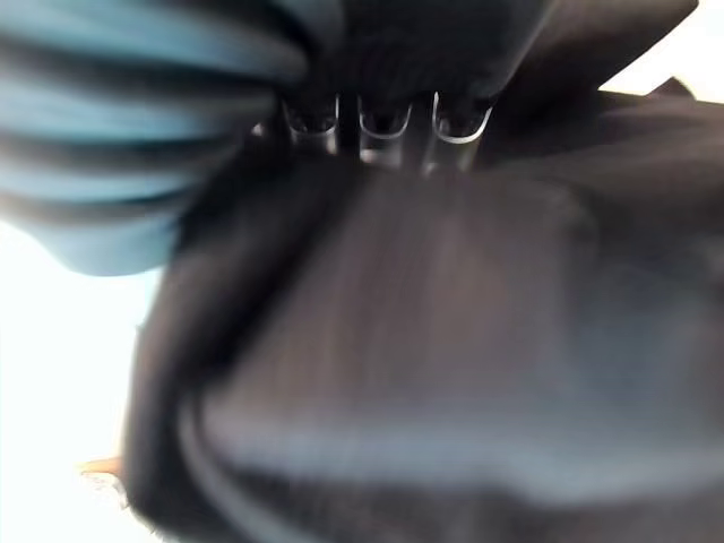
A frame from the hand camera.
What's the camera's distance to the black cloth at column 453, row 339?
The black cloth at column 453, row 339 has a depth from the camera of 62 mm.
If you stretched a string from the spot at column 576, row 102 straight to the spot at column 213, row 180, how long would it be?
The Euclidean distance from the spot at column 576, row 102 to the spot at column 213, row 180 measures 114 mm.
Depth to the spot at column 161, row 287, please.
The camera sees the spot at column 161, row 287 at a depth of 72 mm.
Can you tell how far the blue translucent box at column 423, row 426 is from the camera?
I'd need a view that shows the blue translucent box, and this one doesn't.
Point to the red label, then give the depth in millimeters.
There isn't a red label in this view.
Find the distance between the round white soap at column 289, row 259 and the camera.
There isn't a round white soap in this view.
